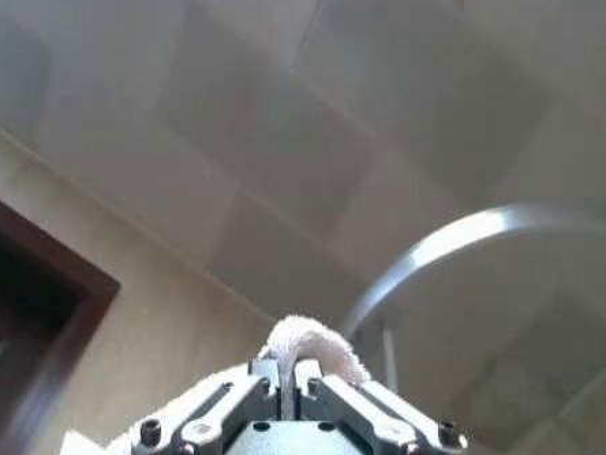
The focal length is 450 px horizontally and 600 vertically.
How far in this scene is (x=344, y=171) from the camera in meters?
1.142

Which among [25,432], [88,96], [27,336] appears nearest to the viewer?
[25,432]

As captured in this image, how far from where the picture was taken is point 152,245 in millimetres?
1260

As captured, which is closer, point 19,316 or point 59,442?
point 59,442

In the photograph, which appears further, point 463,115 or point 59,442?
point 463,115

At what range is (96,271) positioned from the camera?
3.639 ft

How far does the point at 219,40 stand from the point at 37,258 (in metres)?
0.596

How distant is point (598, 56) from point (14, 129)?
1.443 meters

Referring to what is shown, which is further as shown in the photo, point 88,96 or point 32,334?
point 88,96

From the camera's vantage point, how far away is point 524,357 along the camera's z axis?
1247 mm

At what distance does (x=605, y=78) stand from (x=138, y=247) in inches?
45.93

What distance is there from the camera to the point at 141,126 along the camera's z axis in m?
1.151

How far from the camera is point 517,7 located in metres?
0.980

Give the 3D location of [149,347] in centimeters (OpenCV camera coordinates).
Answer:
(-38.9, 22.8, 109.9)

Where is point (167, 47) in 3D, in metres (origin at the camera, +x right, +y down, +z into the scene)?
(-0.334, -0.332, 1.070)

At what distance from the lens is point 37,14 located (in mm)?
1055

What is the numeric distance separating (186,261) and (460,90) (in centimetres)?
79.8

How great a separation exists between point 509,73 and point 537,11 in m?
0.102

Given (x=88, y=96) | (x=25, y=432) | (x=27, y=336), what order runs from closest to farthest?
(x=25, y=432) → (x=27, y=336) → (x=88, y=96)

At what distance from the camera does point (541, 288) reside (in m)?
1.182

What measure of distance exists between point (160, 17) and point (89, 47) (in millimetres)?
203

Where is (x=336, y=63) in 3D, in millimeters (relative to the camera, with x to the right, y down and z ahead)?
(76, -287, 1055)

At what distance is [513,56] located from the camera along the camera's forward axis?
3.325ft
